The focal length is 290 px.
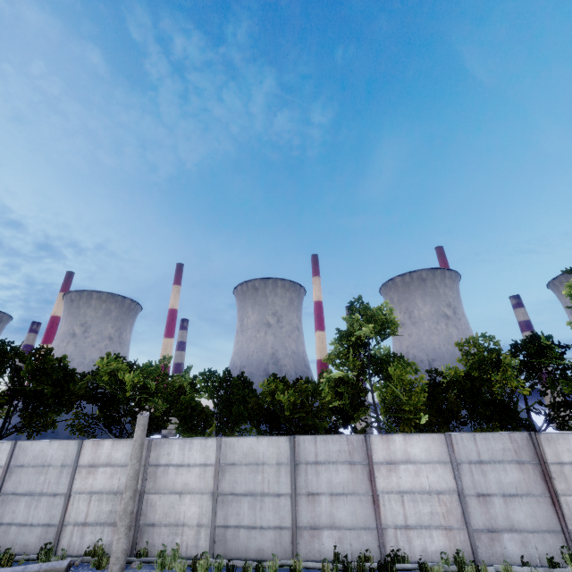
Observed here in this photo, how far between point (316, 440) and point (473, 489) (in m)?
5.50

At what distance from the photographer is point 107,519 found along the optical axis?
1065cm

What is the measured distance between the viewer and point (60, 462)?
459 inches

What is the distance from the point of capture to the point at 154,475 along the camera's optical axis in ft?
36.3

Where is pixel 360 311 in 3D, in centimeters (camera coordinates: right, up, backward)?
(408, -139, -1565)

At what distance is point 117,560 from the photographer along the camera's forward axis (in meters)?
9.18

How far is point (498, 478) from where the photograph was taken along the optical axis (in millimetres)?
9914

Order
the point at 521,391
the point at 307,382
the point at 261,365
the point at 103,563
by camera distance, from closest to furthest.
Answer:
the point at 103,563, the point at 307,382, the point at 521,391, the point at 261,365

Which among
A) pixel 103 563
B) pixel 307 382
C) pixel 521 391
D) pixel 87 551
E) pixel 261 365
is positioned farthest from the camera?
pixel 261 365

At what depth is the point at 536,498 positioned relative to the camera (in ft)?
31.4

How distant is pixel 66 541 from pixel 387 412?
1358 cm

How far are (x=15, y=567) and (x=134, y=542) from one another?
3301 millimetres

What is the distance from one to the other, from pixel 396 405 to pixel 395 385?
3.18 feet

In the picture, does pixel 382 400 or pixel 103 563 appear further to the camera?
pixel 382 400

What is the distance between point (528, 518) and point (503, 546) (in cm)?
123

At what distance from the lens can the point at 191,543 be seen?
33.0ft

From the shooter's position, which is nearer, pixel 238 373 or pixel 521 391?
pixel 521 391

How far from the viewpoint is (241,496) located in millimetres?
10484

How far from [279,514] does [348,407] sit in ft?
18.2

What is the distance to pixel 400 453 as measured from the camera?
10602 mm

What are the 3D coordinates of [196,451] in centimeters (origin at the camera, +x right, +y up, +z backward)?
(-354, -653, -1127)

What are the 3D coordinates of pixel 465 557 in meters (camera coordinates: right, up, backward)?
(5.75, -8.70, -9.17)

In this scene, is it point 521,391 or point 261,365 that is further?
point 261,365
